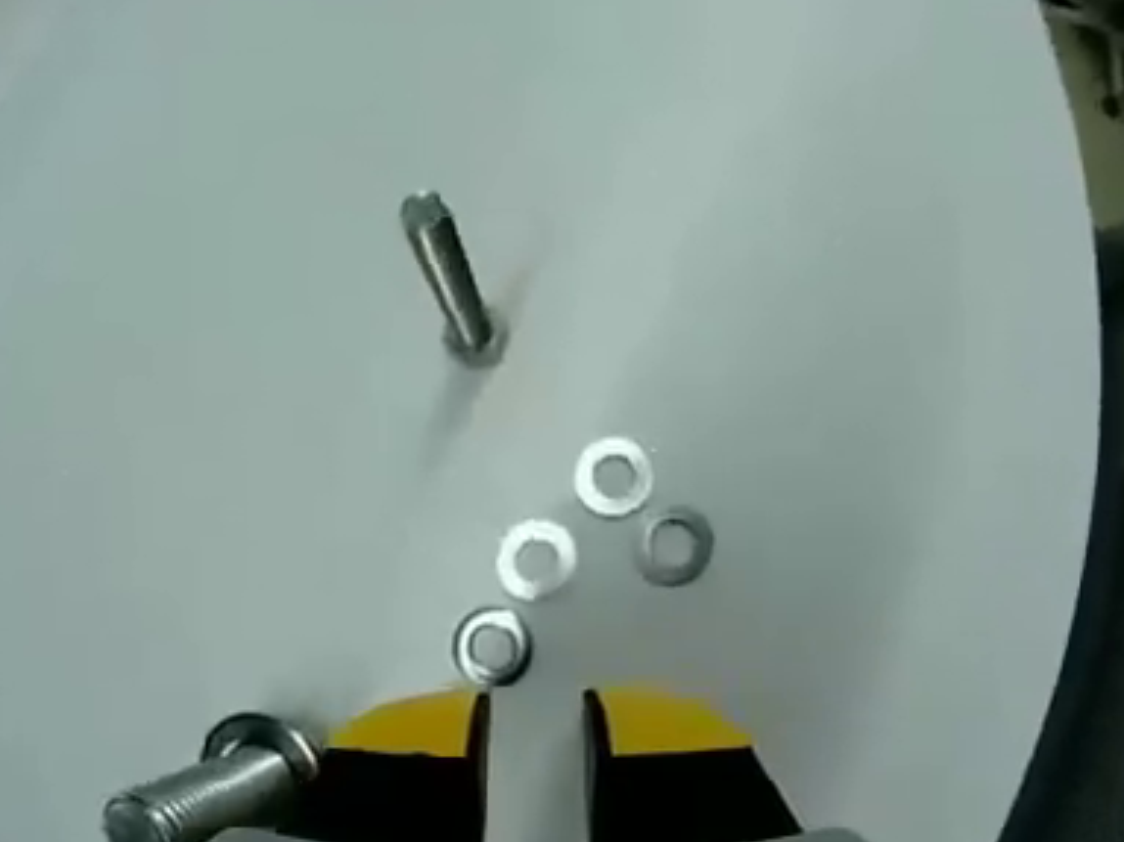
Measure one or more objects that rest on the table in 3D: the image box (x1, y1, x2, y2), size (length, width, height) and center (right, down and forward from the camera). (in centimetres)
1. silver metal bolt: [399, 191, 505, 364]; [1.2, 1.1, 6.2]; [-2.4, -2.9, 13.8] cm

